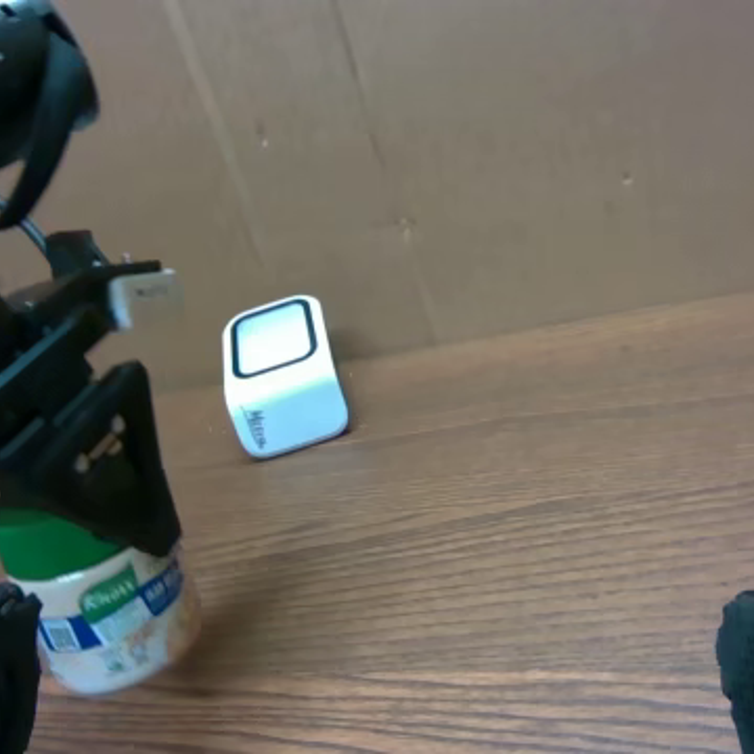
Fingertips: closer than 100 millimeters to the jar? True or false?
False.
